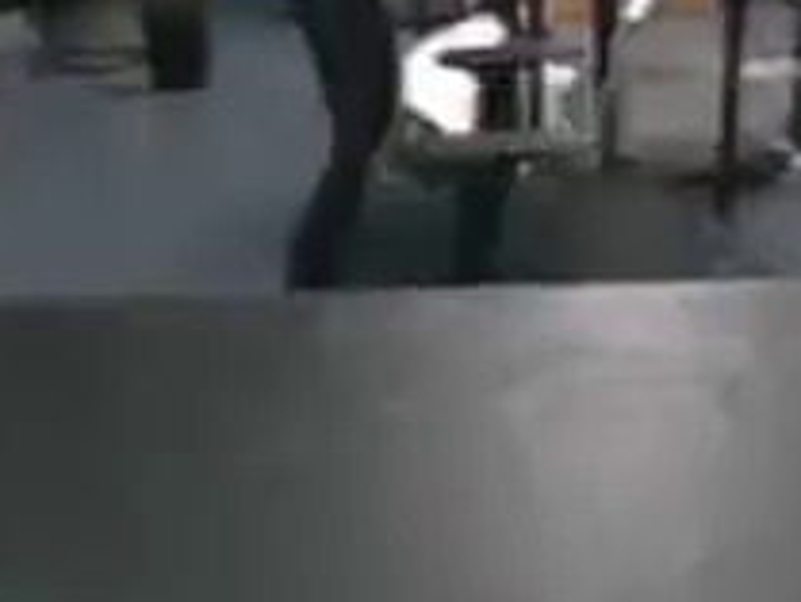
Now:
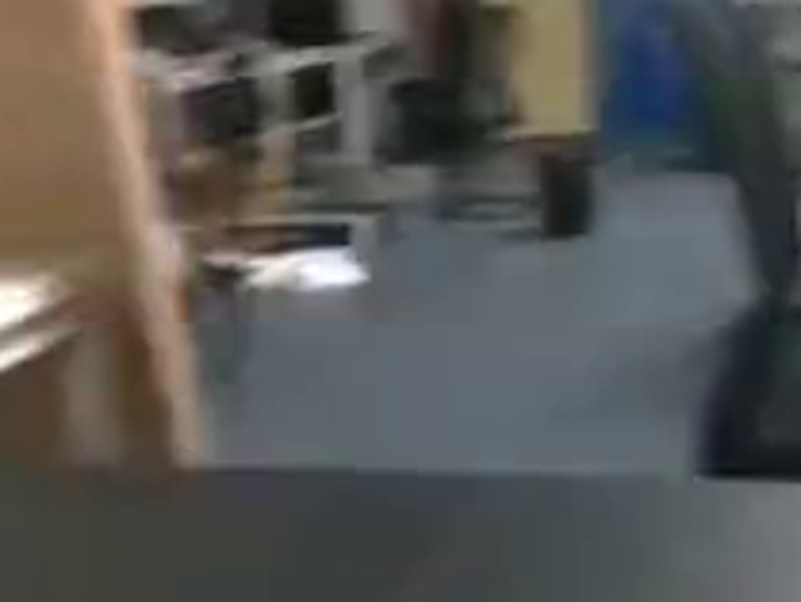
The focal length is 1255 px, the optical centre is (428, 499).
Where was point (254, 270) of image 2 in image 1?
out of view
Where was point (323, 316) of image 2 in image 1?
out of view
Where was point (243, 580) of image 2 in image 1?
out of view
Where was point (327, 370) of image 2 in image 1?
out of view
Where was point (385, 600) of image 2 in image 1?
out of view
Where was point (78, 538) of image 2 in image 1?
out of view
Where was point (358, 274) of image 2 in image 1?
out of view
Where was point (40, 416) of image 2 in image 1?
out of view
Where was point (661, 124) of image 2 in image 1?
out of view
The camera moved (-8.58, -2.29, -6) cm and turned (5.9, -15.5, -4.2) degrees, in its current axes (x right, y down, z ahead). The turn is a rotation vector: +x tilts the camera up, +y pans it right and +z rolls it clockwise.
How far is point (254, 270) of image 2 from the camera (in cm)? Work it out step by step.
In image 1: out of view, so can't triangulate
Depth by eye ≈ 485.4 cm
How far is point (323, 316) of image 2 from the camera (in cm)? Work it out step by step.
In image 1: out of view, so can't triangulate
Depth by eye ≈ 448.9 cm
